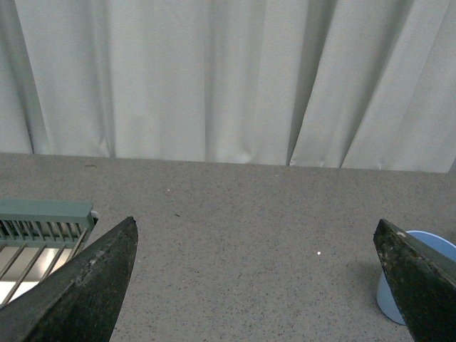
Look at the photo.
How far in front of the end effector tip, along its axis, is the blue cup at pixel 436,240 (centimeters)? Approximately 18.1 centimeters.
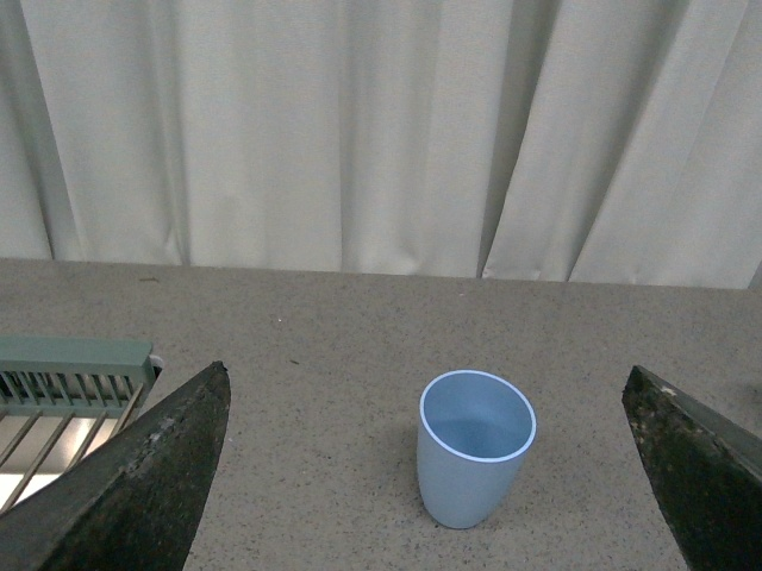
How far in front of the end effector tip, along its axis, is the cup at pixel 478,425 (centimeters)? Approximately 19.2 centimeters.
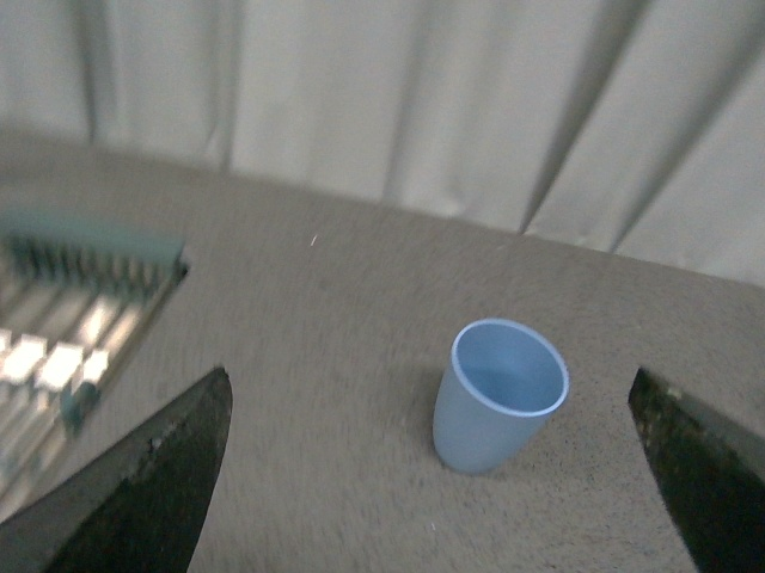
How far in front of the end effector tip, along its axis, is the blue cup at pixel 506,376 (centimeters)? Approximately 20.6 centimeters.
